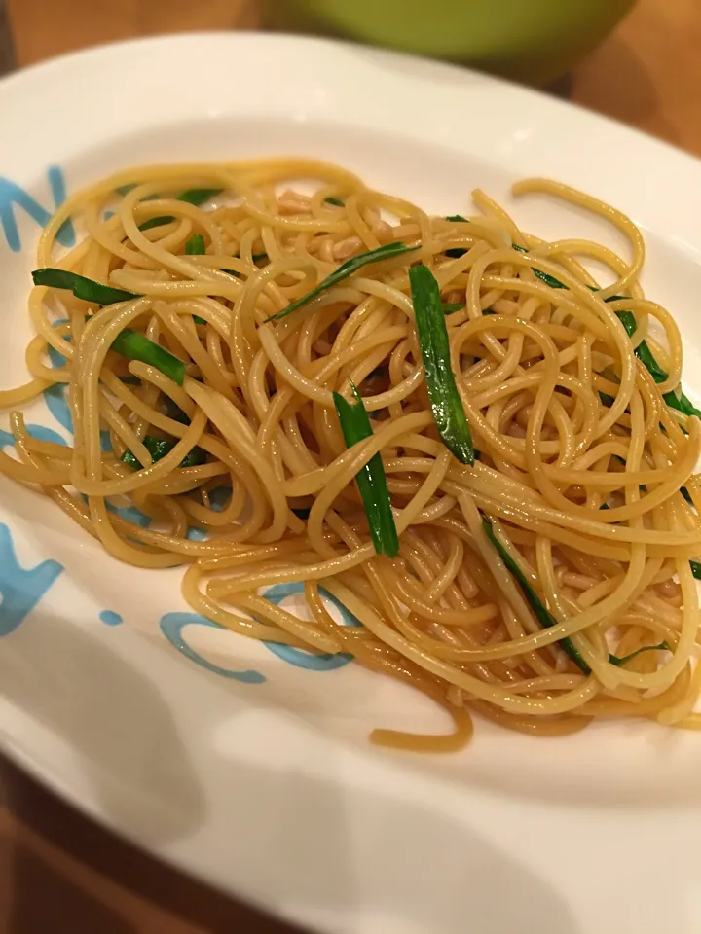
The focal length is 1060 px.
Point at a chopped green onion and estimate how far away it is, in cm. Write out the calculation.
Position in the image: (438, 365)
Opposite edges: (417, 266), (461, 462)
Apparent size = √((461 - 417)² + (462 - 266)²) = 201 px
Physical size ≈ 4.3 cm
Depth = focal length · physical size / apparent size = 1060 · 4.3 / 201 = 22.7 cm
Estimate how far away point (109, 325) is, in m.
0.228
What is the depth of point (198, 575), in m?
0.231
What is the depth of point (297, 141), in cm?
27.9
